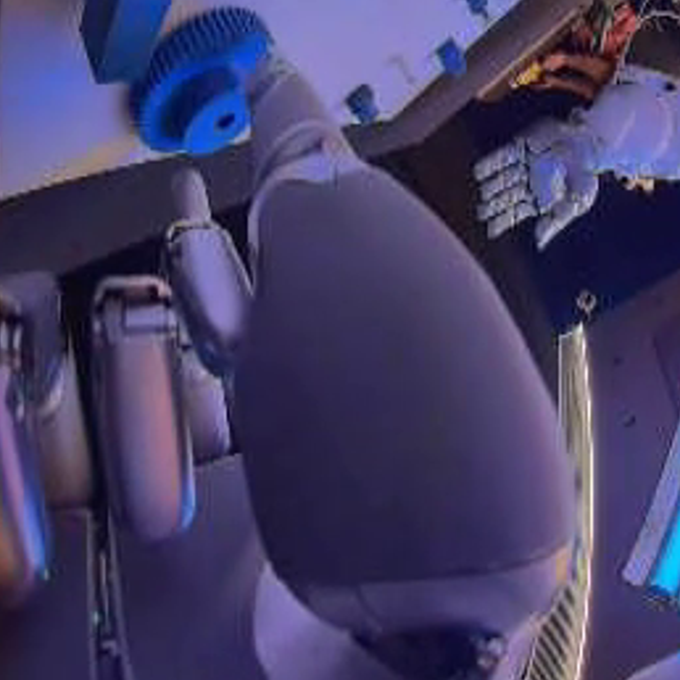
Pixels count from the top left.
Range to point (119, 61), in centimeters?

The camera is 5.4 centimeters from point (119, 61).

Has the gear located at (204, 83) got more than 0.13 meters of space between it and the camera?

no

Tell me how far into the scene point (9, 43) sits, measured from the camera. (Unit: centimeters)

The depth is 4.7 centimeters.

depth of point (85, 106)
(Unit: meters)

It's about 0.086 meters away.

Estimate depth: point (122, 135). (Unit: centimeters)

It's 11.4 centimeters away.

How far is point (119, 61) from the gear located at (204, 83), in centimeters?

approx 4.9 centimeters

